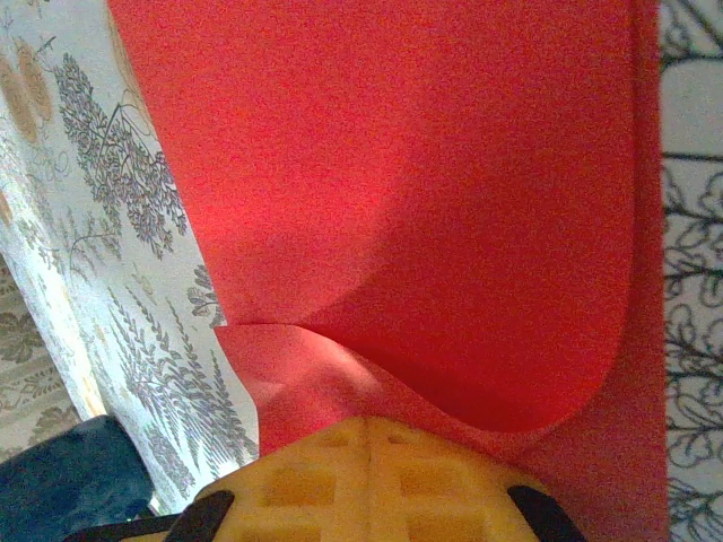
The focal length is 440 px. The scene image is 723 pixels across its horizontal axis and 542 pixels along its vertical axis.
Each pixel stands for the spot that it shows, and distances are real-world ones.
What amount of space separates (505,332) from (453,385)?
0.052 ft

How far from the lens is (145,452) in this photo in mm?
308

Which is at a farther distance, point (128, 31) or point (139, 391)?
point (139, 391)

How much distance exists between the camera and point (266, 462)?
0.233ft

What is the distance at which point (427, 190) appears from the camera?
0.064 m

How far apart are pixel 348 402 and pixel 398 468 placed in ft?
0.092

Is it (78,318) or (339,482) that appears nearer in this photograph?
(339,482)

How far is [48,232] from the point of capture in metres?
0.257

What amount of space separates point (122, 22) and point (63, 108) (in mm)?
72

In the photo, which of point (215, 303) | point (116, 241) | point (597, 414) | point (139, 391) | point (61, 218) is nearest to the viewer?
point (597, 414)

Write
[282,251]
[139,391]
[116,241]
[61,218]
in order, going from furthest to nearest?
1. [139,391]
2. [61,218]
3. [116,241]
4. [282,251]

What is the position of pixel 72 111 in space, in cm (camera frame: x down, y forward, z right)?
(-5.5, 15.0, -10.0)

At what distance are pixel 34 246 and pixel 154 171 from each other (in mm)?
255

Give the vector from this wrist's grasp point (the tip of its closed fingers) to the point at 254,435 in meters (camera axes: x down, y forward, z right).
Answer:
(0.018, 0.051, -0.037)

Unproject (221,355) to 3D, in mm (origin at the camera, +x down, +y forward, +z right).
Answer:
(26, 138, -45)

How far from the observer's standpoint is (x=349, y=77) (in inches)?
2.61

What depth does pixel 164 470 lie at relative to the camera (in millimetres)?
282

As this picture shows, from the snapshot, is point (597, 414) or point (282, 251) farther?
point (282, 251)

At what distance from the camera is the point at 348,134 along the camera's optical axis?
0.071m

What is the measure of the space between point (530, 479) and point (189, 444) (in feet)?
0.620

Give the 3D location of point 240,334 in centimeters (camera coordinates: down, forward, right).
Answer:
(1.7, 11.9, -3.4)

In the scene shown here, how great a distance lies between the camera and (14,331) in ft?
1.785

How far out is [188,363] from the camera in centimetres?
16.4

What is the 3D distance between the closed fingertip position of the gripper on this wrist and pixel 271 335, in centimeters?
3.5

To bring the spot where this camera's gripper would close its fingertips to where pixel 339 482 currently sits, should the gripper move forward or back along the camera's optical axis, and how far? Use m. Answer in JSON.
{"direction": "back", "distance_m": 0.027}

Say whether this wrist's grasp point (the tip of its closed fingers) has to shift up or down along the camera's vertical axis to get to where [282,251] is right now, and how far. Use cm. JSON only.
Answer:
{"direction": "up", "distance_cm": 4.0}

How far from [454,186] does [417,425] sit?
4.6 cm
